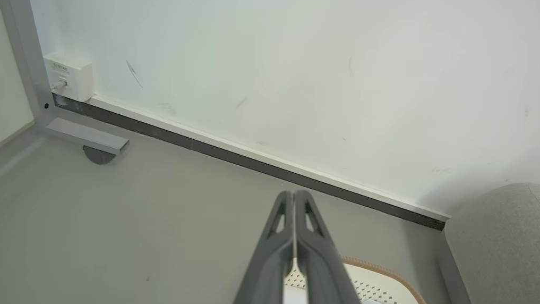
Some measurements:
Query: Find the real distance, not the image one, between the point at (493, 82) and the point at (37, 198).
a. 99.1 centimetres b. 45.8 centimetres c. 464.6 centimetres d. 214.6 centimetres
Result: a
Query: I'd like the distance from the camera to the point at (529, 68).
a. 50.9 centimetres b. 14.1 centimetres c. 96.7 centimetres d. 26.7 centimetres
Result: a
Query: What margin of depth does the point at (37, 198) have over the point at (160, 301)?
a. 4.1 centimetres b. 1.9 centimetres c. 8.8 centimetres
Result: c
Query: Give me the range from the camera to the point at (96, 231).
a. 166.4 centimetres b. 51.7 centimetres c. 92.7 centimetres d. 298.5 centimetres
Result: b
